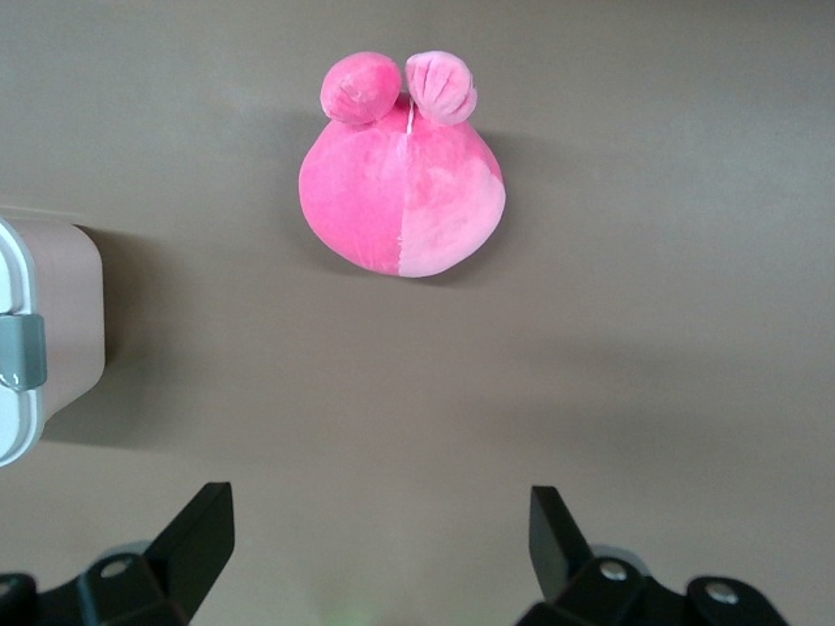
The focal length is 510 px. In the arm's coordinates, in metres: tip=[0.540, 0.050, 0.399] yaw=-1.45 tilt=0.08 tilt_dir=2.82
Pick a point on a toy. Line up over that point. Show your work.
Toy: at (401, 197)
Going straight down, the gripper lands at: (418, 302)
Offset right in the picture: about -0.008 m
Offset up in the picture: about 0.107 m
Picture right, in the arm's axes = (cos(yaw), sin(yaw)) = (cos(-1.45), sin(-1.45)) = (0.121, -0.993)
Picture up, in the arm's axes = (-sin(yaw), cos(yaw)) = (0.993, 0.121)
Move = offset right * picture right + offset up * picture up = -0.008 * (0.121, -0.993) + 0.107 * (0.993, 0.121) = (0.105, 0.021) m
New position = tip + move = (0.540, 0.050) + (0.105, 0.021) = (0.645, 0.071) m
Length of the move = sqrt(0.105^2 + 0.021^2) = 0.107 m
Lined up to begin with (within 0.02 m)? 0.107 >= 0.02, so no
